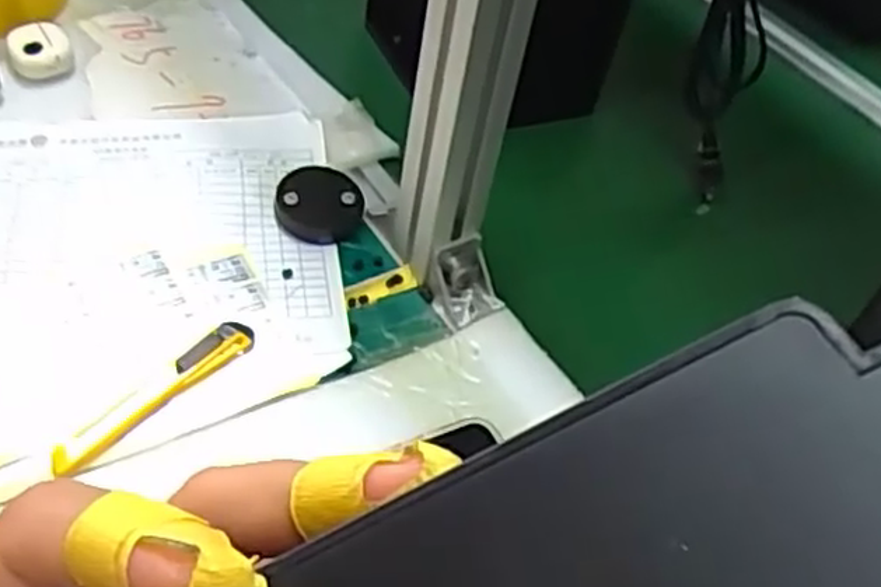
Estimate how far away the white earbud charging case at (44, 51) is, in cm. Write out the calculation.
Endpoints: (5, 51), (74, 52)
Physical span ≈ 5.4 cm
Apparent span = √((74 - 5)² + (52 - 51)²) = 69 px
Focal length ≈ 950 px
Distance = focal length · physical span / apparent span = 950 · 5.4 / 69 = 74.3 cm
